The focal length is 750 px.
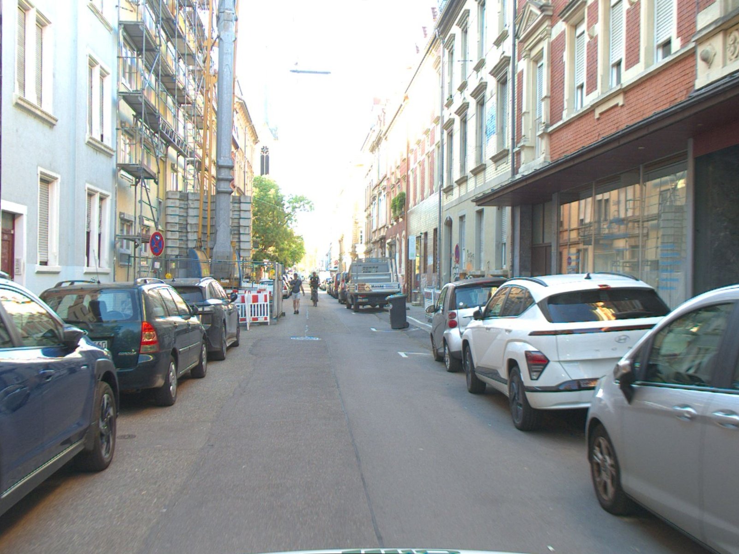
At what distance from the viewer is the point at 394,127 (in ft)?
174

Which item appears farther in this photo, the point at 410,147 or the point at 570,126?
the point at 410,147

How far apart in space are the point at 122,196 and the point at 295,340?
9504 mm

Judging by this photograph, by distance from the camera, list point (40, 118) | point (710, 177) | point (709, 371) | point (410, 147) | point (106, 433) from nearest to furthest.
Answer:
1. point (709, 371)
2. point (106, 433)
3. point (710, 177)
4. point (40, 118)
5. point (410, 147)

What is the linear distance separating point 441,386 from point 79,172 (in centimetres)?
1225

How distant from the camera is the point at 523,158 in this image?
20.8m

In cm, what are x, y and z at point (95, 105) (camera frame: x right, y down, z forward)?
(-758, -454, 2055)

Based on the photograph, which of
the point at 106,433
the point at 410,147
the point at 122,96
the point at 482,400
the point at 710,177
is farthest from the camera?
the point at 410,147

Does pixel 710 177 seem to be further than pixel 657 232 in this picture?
No

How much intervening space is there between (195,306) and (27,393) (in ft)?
22.8

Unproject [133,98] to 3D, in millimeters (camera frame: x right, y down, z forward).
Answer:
(-7216, -5200, 22650)

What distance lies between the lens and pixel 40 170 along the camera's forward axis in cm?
1651

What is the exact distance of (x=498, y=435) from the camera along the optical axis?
7.56 metres

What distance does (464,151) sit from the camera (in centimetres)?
2977

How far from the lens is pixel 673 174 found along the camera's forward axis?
44.2 feet

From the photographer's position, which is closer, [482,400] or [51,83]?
[482,400]

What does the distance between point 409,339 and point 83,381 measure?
14977 mm

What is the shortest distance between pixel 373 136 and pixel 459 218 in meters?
42.1

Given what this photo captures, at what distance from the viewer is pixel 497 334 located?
30.1 ft

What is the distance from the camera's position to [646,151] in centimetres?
1250

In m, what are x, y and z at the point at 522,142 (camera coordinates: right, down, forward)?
(4.22, -3.52, 20.57)

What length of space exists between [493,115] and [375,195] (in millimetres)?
40994

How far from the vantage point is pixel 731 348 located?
12.6ft
